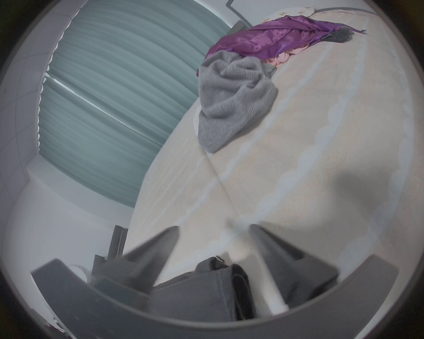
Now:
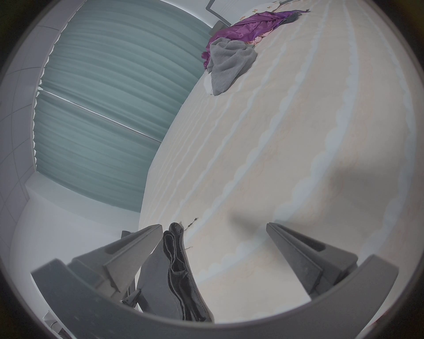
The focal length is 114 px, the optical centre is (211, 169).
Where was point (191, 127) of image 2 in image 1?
[174, 173]
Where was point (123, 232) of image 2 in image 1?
[116, 226]
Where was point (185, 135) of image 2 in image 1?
[168, 180]
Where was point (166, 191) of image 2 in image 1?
[144, 237]
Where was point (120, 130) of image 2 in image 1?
[121, 128]
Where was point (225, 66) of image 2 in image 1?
[215, 113]
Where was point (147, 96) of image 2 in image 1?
[151, 97]
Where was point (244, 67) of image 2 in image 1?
[247, 125]
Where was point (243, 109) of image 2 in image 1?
[213, 243]
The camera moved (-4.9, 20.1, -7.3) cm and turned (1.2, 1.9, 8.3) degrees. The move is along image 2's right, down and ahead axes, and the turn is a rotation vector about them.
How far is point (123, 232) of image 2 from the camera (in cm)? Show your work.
Match in image 1: (116, 226)
Lens distortion: too large to triangulate
Depth ≈ 161.0 cm
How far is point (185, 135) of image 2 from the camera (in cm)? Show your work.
Match in image 1: (168, 180)
Lens distortion: small
With the camera's turn undone = (168, 180) rotated by (-1.2, -1.9, -8.3) degrees = (166, 189)
Parallax in y = 189 - 135 = 54 px
Pixels from centre = 189 - 169 = 20 px
Depth = (focal length · move down - pixels from centre · move ahead) / parallax = (114 · 20.1 - 20 · (-7.3)) / 54 = (2291.4 - (-146)) / 54 = 2437.4 / 54 = 45.1 cm
